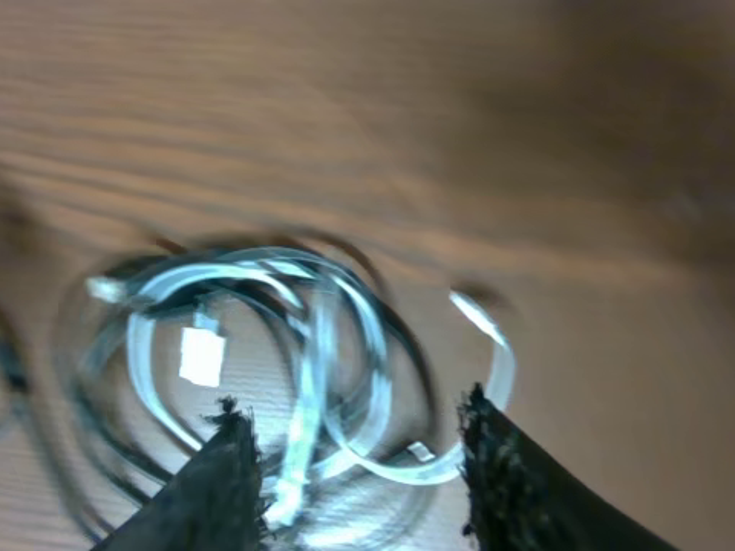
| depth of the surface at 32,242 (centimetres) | 25.5 |
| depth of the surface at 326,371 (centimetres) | 25.0 |
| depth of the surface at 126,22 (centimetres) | 25.4 |
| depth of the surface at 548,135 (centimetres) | 24.6 |
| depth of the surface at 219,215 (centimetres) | 25.2 |
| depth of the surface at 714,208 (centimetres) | 24.3 |
